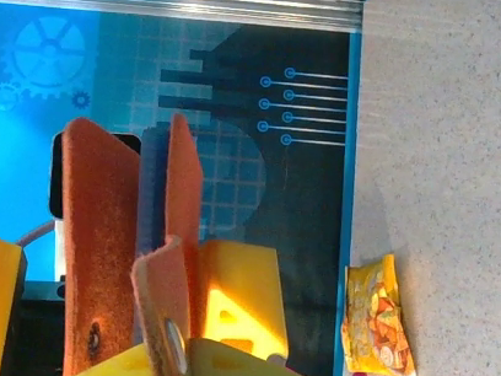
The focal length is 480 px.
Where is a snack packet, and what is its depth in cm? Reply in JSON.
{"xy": [378, 315], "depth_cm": 53.0}
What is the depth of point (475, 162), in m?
0.423
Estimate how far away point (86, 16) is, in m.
0.783
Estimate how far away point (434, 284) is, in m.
0.473
